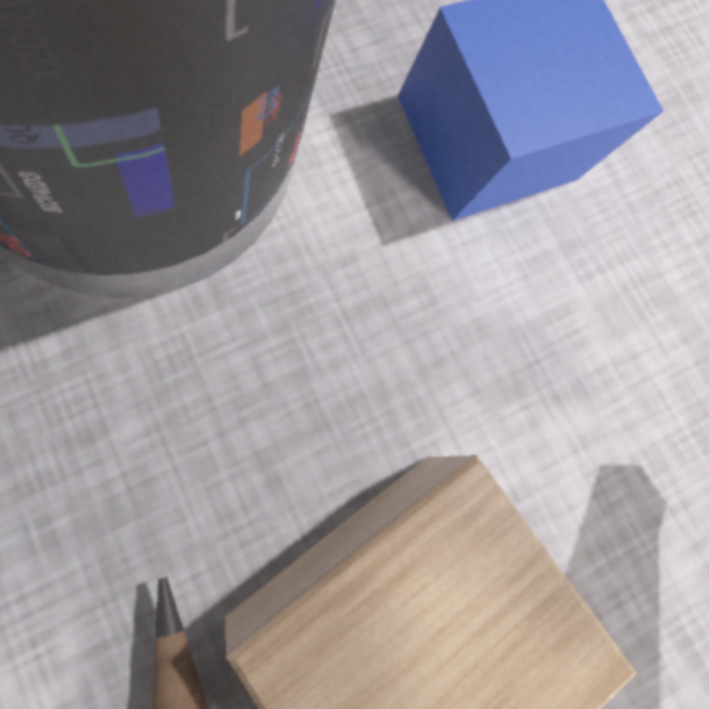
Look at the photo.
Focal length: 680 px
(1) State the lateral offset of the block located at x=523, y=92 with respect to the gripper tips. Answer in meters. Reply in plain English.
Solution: Laterally, the block located at x=523, y=92 lies away from the gripper tips by 0.026 metres right.
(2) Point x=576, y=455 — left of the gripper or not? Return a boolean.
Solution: false
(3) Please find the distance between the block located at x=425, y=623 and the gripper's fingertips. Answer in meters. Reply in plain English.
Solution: The distance from the fingertips to the block located at x=425, y=623 is 0.024 metres.
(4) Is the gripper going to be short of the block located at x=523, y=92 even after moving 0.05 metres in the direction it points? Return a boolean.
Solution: false
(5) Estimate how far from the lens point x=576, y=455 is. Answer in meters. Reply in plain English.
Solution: Point x=576, y=455 lies at roughly 0.119 metres from the camera.
